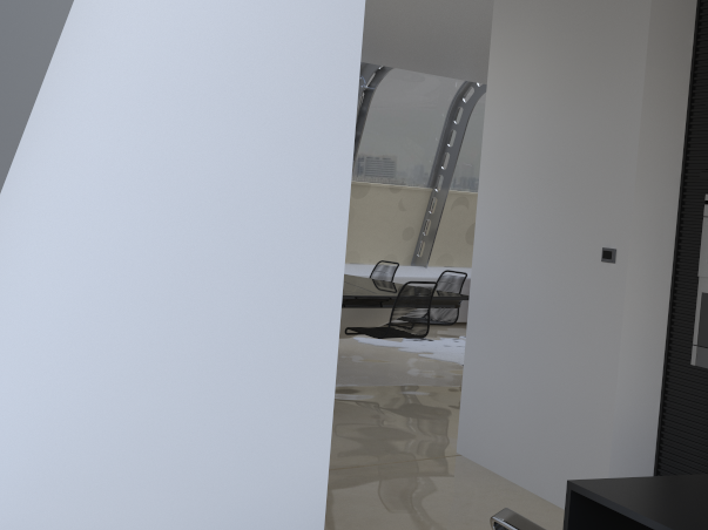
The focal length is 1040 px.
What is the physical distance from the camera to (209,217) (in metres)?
2.60

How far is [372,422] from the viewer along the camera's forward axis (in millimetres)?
7102

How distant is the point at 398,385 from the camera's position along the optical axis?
866 centimetres

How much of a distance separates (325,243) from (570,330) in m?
2.94

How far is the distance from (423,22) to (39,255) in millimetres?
5957

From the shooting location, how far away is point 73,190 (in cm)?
247

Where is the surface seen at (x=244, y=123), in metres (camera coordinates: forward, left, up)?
(2.61, 0.27, 0.36)

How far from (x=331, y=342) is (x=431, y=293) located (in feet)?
18.1

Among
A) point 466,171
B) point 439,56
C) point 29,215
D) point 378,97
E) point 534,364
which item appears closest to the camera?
point 29,215

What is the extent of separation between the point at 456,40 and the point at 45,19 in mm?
8104

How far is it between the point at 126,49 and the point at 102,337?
69 cm

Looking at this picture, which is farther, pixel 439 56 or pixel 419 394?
pixel 439 56

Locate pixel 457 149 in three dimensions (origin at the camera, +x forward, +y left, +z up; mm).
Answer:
(12866, -1278, 1432)

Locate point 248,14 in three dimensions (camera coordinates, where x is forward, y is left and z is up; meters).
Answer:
(2.59, 0.26, 0.63)

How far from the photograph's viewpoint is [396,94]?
12.3 meters

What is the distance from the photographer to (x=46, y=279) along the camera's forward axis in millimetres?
2461

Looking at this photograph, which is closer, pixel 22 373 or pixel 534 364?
pixel 22 373

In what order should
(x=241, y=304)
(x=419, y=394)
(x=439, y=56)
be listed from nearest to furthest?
(x=241, y=304), (x=419, y=394), (x=439, y=56)

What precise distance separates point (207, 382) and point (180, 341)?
128 mm

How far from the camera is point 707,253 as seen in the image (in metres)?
4.86

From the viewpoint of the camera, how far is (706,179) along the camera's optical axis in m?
4.91

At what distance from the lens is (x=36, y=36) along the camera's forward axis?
0.83m

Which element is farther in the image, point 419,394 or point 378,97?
point 378,97
